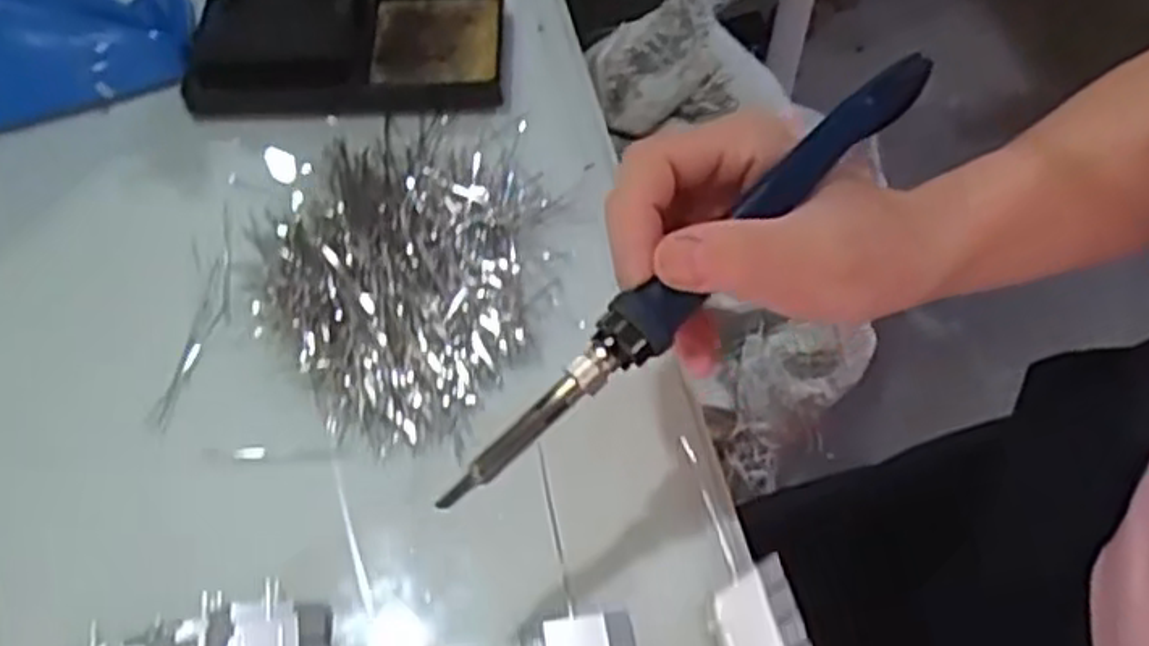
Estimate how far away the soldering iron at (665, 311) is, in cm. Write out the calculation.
Opposite edges: (450, 507), (903, 58)
Real size across the view: about 20.4 cm
Size in pixels = sqrt((903 - 450)^2 + (507 - 58)^2) = 638 px
Focal length: about 1000 px
Distance from the camera = focal length * real size / size in pixels = 1000 * 20.4 / 638 = 32.0 cm
